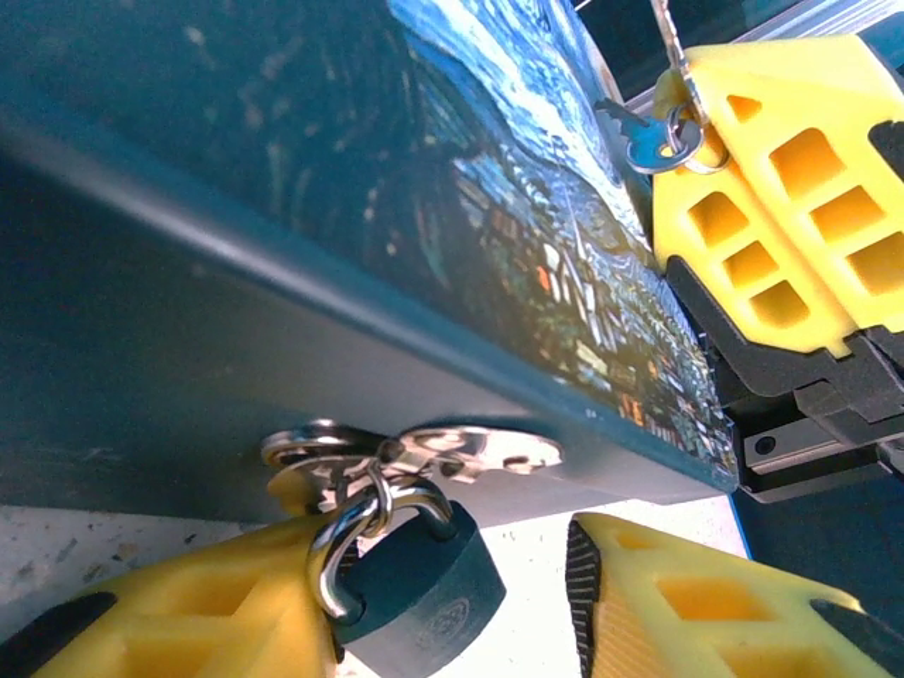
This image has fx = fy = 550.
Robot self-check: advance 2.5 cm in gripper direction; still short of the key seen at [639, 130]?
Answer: yep
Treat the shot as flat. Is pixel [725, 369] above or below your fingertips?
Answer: above
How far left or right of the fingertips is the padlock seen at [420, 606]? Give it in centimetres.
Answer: 0.5 cm to the left
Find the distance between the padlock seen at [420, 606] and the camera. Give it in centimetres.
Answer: about 6.9 cm
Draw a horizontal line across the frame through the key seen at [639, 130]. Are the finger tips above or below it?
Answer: below
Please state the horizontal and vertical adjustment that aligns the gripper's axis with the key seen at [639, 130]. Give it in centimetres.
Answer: 3.7 cm to the right, then 6.0 cm up
